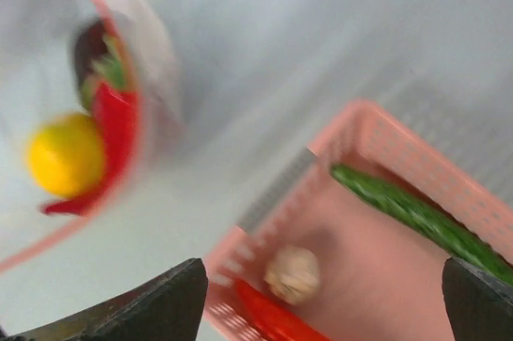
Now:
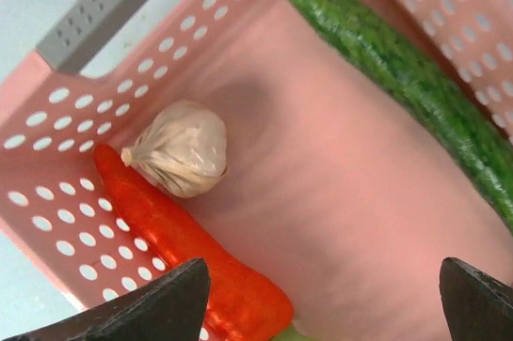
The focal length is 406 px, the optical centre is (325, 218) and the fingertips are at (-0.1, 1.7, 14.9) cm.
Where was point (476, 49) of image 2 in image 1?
[449, 194]
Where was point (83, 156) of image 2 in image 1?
[231, 288]
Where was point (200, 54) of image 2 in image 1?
[291, 219]
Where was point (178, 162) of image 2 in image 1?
[298, 279]
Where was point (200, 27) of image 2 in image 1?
[297, 204]
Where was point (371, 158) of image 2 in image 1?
[401, 263]
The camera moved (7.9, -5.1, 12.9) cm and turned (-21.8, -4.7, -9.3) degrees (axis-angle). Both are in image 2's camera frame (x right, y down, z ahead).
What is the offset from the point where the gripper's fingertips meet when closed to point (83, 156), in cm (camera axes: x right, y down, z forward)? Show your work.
Same point in image 1: (231, 288)
Lens distortion: small
Without the rotation = (231, 288) rotated by (21.8, 4.7, 9.3) degrees = (267, 119)
Disparity in x = 267 − 83 = 184 px
Pixels from centre = 267 − 325 = -58 px
Depth = (focal length × move right − pixels from centre × move ahead) / disparity = (406 × 7.9 − (-58) × 12.9) / 184 = (3207.4 − (-748.2)) / 184 = 3955.6 / 184 = 21.5 cm
Right of the camera = (x − centre x) × depth / focal length = (83 − 325) × 21.5 / 406 = -12.8 cm
Down from the camera = (y − centre y) × depth / focal length = (156 − 218) × 21.5 / 406 = -3.3 cm
Offset = (right, down, depth) − fingertips = (-12.8, -3.3, 21.5) − (-0.1, 1.7, 14.9) = (-12.7, -5.0, 6.6) cm
If I closed now, would that point be between the fingertips? no
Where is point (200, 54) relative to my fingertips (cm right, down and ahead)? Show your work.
Same point in image 1: (291, 219)
Lens distortion: small
Without the rotation = (291, 219) rotated by (21.8, 4.7, 9.3) degrees = (337, 54)
Disparity in x = 337 − 200 = 137 px
Pixels from centre = 337 − 325 = 12 px
Depth = (focal length × move right − pixels from centre × move ahead) / disparity = (406 × 7.9 − 12 × 12.9) / 137 = (3207.4 − 154.8) / 137 = 3052.6 / 137 = 22.3 cm
Right of the camera = (x − centre x) × depth / focal length = (200 − 325) × 22.3 / 406 = -6.9 cm
Down from the camera = (y − centre y) × depth / focal length = (54 − 218) × 22.3 / 406 = -9.0 cm
Offset = (right, down, depth) − fingertips = (-6.9, -9.0, 22.3) − (-0.1, 1.7, 14.9) = (-6.8, -10.7, 7.4) cm
If I closed now, would that point be between the fingertips? no
